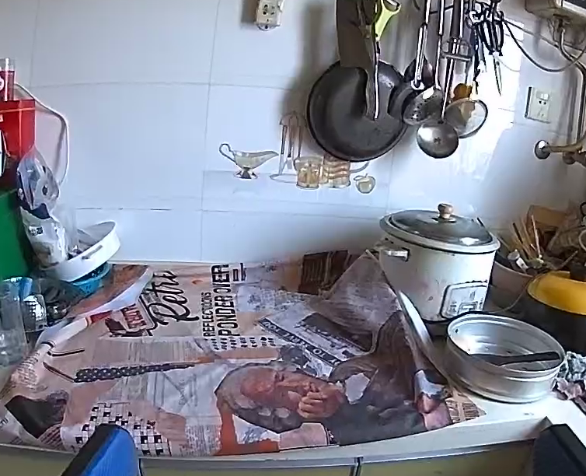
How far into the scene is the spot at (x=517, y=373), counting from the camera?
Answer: 674 millimeters.
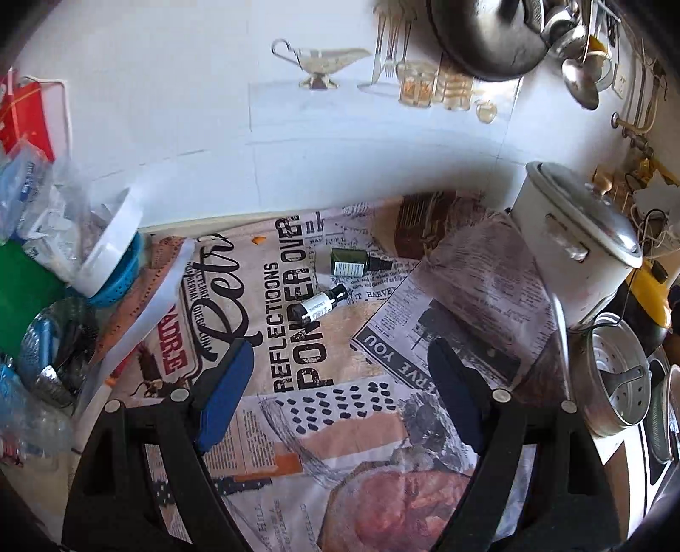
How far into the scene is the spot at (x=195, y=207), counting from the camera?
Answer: 379 millimeters.
